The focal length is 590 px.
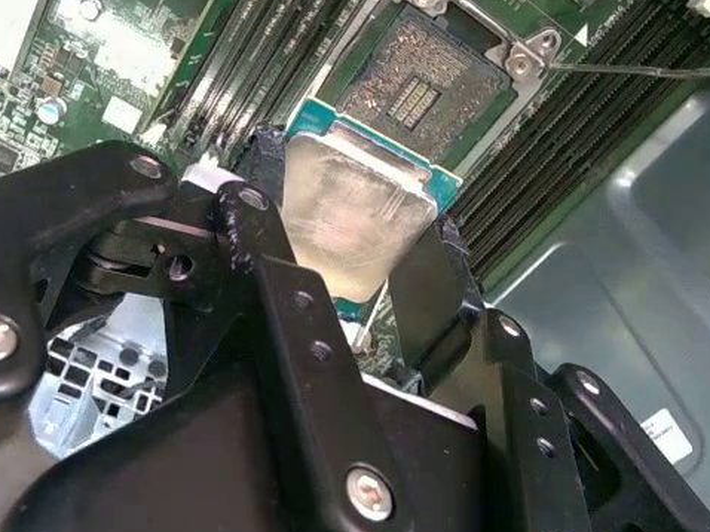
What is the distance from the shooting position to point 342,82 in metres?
0.224

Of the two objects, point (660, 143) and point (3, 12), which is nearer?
point (3, 12)

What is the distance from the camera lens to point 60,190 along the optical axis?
0.274 feet

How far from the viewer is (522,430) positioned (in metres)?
0.089

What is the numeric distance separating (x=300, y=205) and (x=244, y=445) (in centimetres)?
8.5

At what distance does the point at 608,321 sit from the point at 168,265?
0.586ft

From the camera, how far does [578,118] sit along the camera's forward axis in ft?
0.778

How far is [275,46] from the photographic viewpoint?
0.215 m

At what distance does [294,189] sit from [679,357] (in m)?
0.139

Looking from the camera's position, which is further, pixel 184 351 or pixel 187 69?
pixel 187 69

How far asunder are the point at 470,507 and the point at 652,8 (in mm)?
207

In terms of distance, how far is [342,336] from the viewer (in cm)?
8.5

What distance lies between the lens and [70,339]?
0.304 metres

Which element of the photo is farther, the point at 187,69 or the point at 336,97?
the point at 336,97

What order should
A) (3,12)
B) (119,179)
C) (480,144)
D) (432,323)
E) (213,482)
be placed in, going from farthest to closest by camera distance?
(480,144) > (3,12) > (432,323) > (119,179) > (213,482)

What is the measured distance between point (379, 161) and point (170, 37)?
4.72 inches

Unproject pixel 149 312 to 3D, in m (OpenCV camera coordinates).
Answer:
(-0.109, 0.025, 0.307)

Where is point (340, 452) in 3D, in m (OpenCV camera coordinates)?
(-0.002, 0.020, 0.065)

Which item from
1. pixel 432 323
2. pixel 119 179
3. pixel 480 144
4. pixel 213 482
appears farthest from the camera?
pixel 480 144

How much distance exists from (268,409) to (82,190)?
0.044 m

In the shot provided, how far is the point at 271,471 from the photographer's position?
67 millimetres

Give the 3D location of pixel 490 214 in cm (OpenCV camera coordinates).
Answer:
(6.0, -2.3, 26.5)

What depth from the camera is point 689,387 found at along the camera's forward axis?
19.0 centimetres
